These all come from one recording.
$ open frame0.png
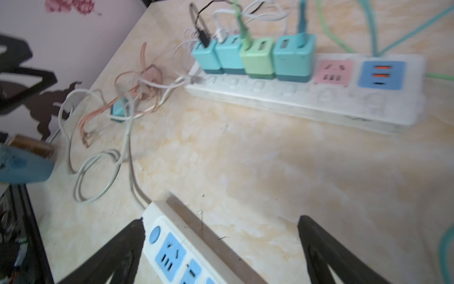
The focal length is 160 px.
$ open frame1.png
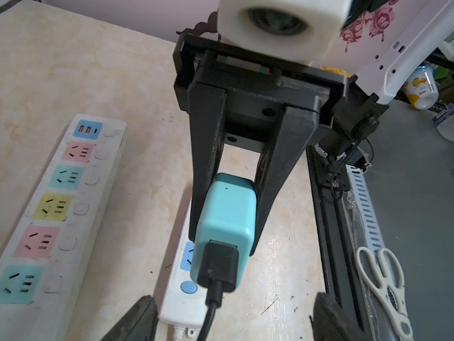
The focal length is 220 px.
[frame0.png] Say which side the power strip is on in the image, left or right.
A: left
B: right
B
